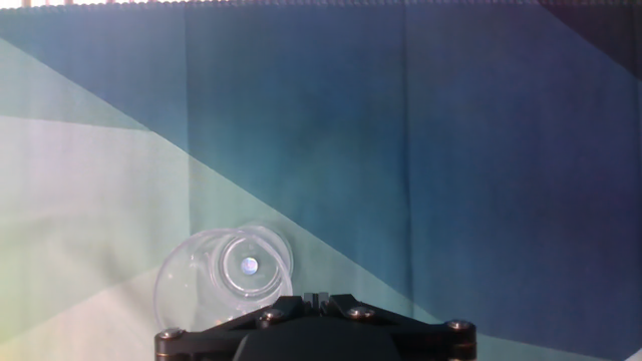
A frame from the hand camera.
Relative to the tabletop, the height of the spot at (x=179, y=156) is 0 mm.
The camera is 421 mm above the tabletop.
